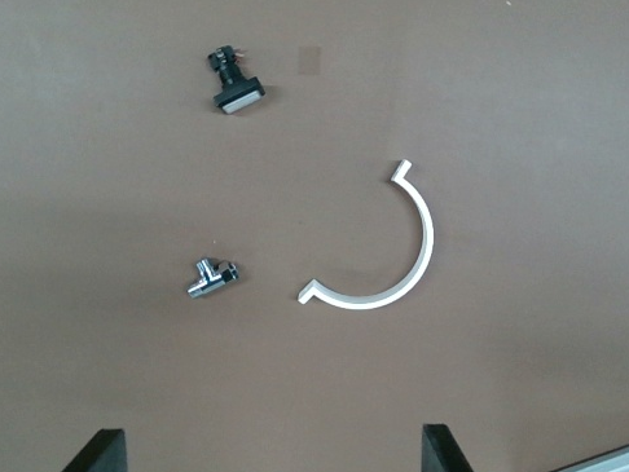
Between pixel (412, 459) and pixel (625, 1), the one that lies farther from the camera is pixel (412, 459).
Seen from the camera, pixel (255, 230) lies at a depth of 56.6 cm.
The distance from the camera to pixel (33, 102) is 54.7 cm.
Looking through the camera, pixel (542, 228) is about 56.3 cm away.
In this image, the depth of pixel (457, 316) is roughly 57.9 cm.
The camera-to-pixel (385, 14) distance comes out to 53.0 cm.
